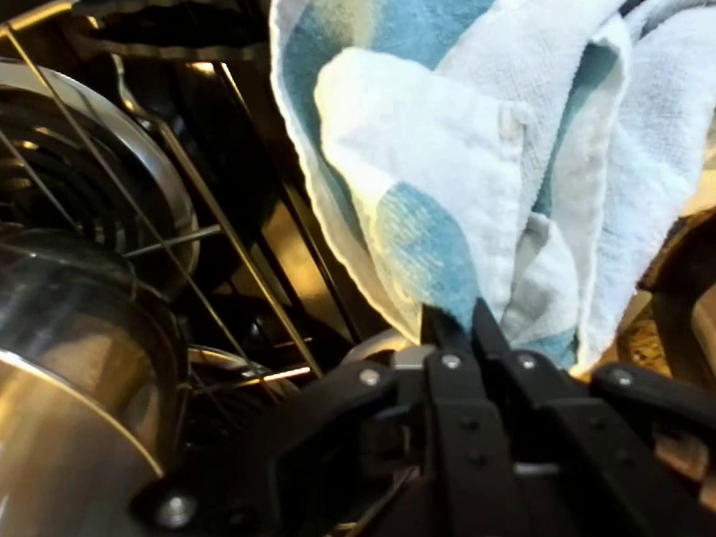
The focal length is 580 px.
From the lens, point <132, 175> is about 318 mm away.
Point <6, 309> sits 240 mm from the camera.
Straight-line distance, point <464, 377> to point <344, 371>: 25 mm.
